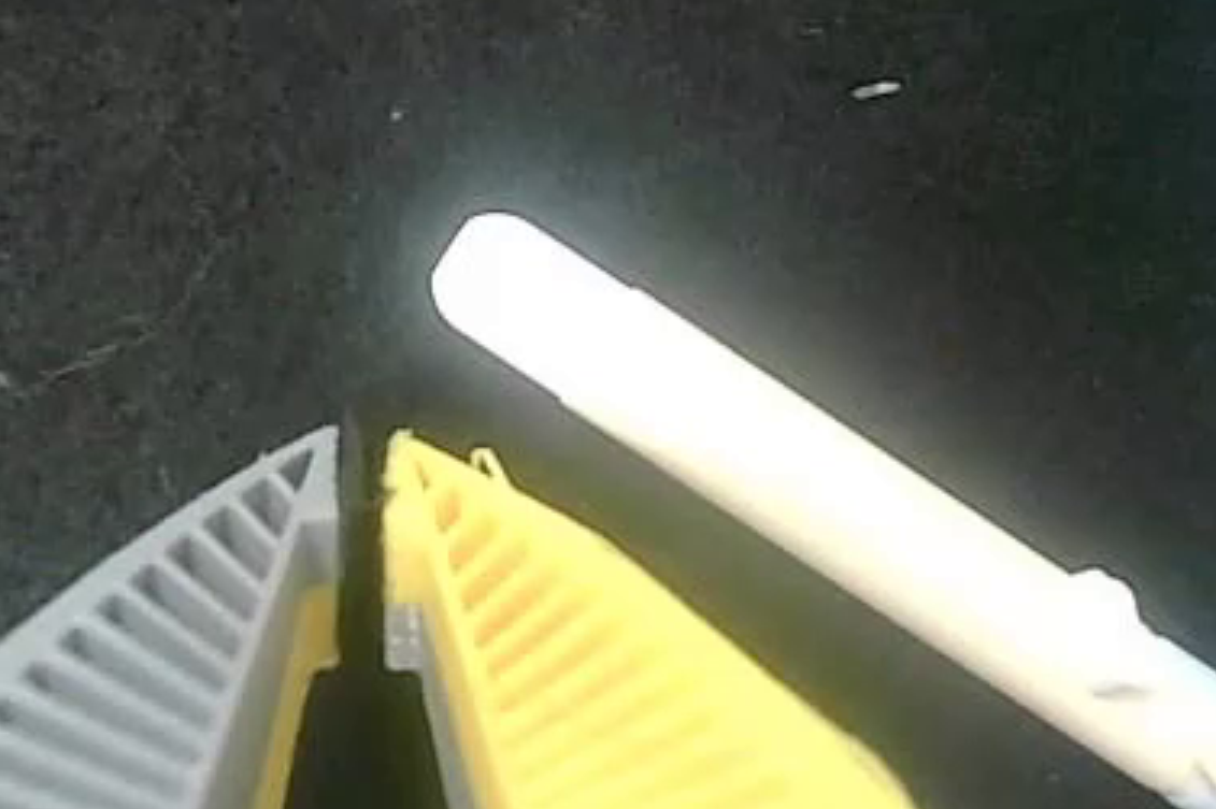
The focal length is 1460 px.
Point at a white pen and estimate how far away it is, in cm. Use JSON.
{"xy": [875, 549], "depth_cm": 13.1}
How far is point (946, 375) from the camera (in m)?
0.14
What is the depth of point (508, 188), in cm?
14.1
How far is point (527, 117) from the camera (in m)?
0.14
